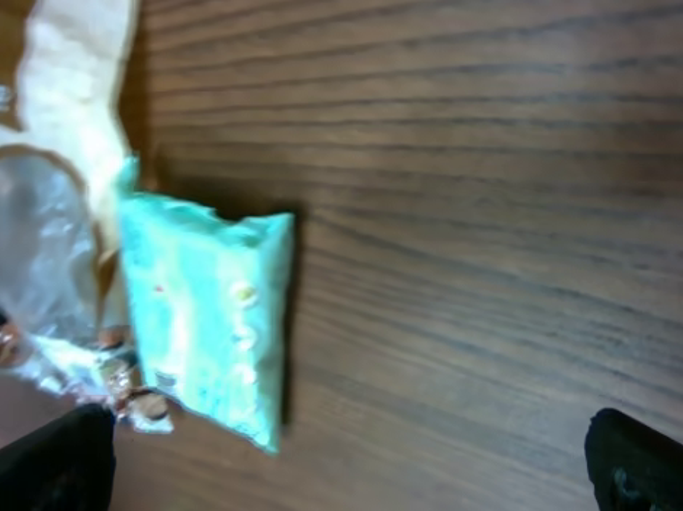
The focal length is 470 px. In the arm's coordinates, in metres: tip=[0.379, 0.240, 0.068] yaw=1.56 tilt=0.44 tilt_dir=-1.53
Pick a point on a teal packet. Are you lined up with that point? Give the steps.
Teal packet: at (207, 263)
Where the gripper would land: (458, 278)
Error right in the image ≈ -0.082 m
Error up in the image ≈ -0.001 m
Image right, in the arm's axes = (cos(yaw), sin(yaw)) = (cos(1.56), sin(1.56)) = (0.011, 1.000)
Image up, in the arm's axes = (-sin(yaw), cos(yaw)) = (-1.000, 0.011)
Move = error right × image right + error up × image up = -0.082 × (0.011, 1.000) + (-0.001) × (-1.000, 0.011) = (0.000, -0.082) m
Goal = tip + move = (0.379, 0.240) + (0.000, -0.082) = (0.379, 0.158) m
Length of the move = √(0.000² + (-0.082)²) = 0.082 m
Lined up (within 0.02 m)? 0.082 ≥ 0.02, so no
